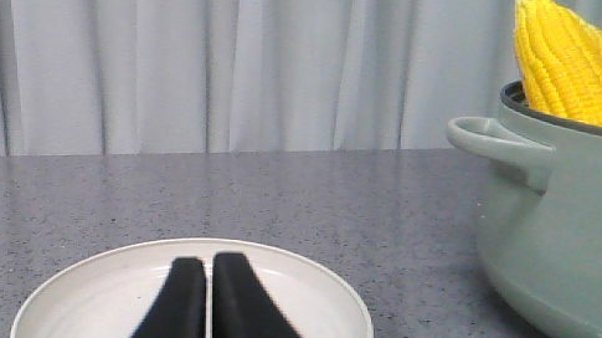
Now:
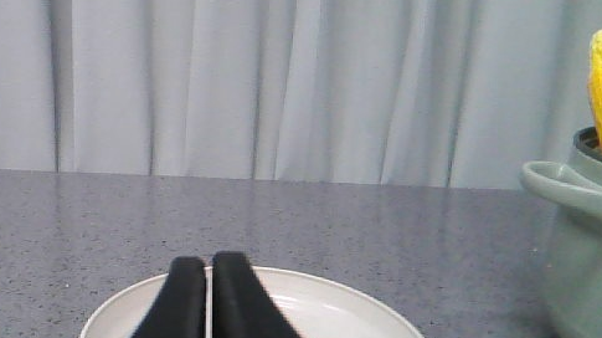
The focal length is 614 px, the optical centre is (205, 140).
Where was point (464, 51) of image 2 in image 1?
[408, 13]
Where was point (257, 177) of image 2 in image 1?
[210, 150]
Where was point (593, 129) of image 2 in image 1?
[519, 83]
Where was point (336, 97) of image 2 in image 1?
[285, 66]
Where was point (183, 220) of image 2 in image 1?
[133, 197]
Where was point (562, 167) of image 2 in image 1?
[489, 121]
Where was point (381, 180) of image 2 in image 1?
[333, 146]
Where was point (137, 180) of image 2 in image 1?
[88, 160]
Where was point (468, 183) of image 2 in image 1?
[418, 144]
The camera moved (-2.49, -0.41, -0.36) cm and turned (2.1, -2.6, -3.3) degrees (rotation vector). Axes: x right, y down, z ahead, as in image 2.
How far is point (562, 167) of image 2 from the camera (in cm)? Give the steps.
Match in image 1: (489, 121)
Lens distortion: small
Without the rotation = (489, 121) rotated by (-2.1, 2.6, 3.3) degrees = (524, 161)
Shift in x = 524 − 562 = -38 px
Pixels from centre = 524 − 205 = 319 px
Depth = (focal length × move right − pixels from centre × move ahead) / shift = (614 × (-2.49) − 319 × (-0.36)) / (-38) = (-1528.86 − (-114.84)) / (-38) = -1414.02 / (-38) = 37.2 cm
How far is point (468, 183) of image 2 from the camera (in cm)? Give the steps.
Match in image 1: (418, 144)
Lens distortion: small
Without the rotation = (418, 144) rotated by (-2.1, 2.6, 3.3) degrees = (449, 180)
Shift in x = 449 − 468 = -19 px
Pixels from centre = 449 − 205 = 244 px
Depth = (focal length × move right − pixels from centre × move ahead) / shift = (614 × (-2.49) − 244 × (-0.36)) / (-19) = (-1528.86 − (-87.84)) / (-19) = -1441.02 / (-19) = 75.8 cm
